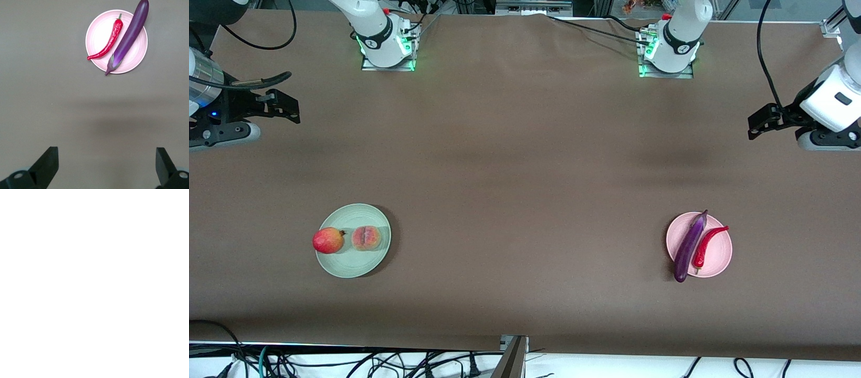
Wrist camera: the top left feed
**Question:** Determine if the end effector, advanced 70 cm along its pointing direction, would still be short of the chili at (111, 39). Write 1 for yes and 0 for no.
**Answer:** 0

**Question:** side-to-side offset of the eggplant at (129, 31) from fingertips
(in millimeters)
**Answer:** 44 mm to the right, roughly.

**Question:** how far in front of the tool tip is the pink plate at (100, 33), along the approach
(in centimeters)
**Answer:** 39.4 cm.

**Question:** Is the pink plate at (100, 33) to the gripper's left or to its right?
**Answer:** Hmm, left.

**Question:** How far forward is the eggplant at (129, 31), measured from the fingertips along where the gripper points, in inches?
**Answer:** I'd say 13.5 in.

